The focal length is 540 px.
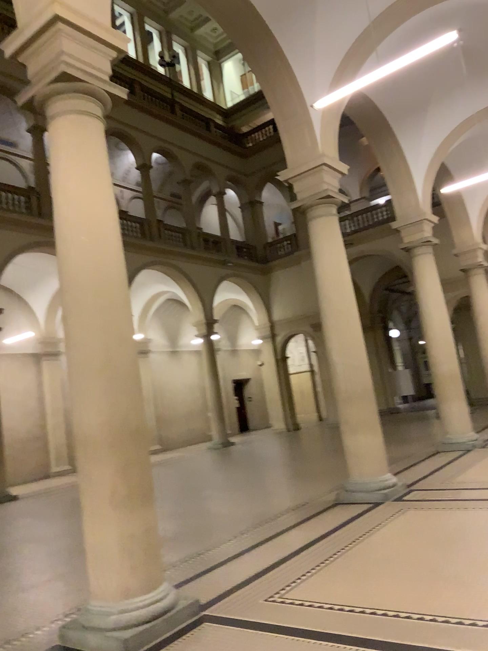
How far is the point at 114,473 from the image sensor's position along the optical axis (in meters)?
3.85

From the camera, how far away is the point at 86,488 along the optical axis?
387 cm

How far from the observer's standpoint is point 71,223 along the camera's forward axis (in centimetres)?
416

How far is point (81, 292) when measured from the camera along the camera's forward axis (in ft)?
13.2

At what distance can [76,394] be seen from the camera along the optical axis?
13.0 feet

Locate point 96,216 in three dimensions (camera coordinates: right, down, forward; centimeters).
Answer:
(-113, -79, 418)

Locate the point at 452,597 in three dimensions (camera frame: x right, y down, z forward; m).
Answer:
(1.38, 1.84, 3.57)

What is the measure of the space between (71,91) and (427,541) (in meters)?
4.84

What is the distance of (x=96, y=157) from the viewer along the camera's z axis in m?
4.28

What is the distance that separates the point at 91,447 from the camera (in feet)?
12.8

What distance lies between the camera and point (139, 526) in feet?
12.6

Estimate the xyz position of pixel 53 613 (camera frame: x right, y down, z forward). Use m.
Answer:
(-1.50, 2.32, 4.28)

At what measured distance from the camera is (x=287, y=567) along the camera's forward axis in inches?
181

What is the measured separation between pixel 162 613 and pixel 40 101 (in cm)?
402

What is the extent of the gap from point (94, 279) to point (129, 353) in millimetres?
614

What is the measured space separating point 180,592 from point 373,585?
1.50 metres

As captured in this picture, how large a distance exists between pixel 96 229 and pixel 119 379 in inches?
45.8
